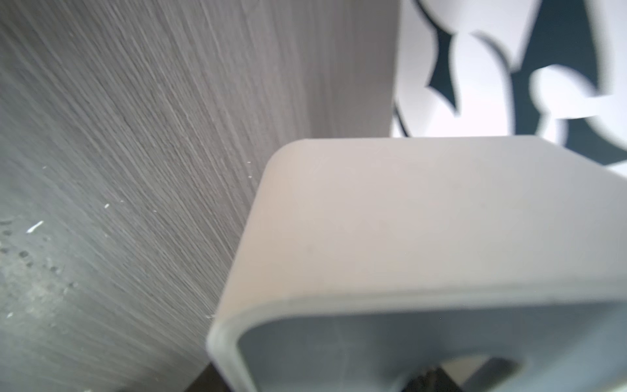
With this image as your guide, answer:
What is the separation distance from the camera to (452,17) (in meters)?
0.246

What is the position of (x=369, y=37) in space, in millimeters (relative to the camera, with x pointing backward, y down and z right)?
(-253, -164, 58)

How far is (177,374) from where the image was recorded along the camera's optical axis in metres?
0.269

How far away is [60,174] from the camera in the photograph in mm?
138

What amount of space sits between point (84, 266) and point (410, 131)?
40.3cm

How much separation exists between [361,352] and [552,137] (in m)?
0.303

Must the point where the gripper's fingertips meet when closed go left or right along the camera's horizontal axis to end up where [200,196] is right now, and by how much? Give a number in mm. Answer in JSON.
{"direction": "left", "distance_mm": 108}

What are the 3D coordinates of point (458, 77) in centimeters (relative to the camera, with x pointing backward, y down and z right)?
(-26.9, -12.7, 17.0)

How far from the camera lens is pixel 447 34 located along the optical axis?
256 millimetres

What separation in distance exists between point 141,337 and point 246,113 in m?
0.233

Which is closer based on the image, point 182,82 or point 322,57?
point 182,82

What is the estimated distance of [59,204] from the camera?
0.143 meters

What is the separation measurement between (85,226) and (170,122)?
0.092m

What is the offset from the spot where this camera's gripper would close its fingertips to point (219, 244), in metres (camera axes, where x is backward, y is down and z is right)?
(-0.135, 0.004, -0.106)

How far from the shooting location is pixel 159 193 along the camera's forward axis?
0.177 m

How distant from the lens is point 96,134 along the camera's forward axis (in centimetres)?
14.1

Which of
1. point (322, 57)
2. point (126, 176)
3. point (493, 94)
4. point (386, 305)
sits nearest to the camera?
point (386, 305)

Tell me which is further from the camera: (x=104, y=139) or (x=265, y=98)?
(x=265, y=98)

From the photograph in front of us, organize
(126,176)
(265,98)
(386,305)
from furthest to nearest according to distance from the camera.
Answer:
1. (265,98)
2. (126,176)
3. (386,305)

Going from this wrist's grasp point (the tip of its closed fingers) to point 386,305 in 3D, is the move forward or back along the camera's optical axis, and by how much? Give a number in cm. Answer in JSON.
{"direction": "back", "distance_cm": 4.7}

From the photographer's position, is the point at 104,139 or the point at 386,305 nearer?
the point at 386,305

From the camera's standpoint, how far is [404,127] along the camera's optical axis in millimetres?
361

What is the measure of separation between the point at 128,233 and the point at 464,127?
380 millimetres

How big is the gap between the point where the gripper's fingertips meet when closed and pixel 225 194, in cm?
15.5

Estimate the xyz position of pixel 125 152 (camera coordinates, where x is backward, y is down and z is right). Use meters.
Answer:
(-0.153, -0.024, -0.136)
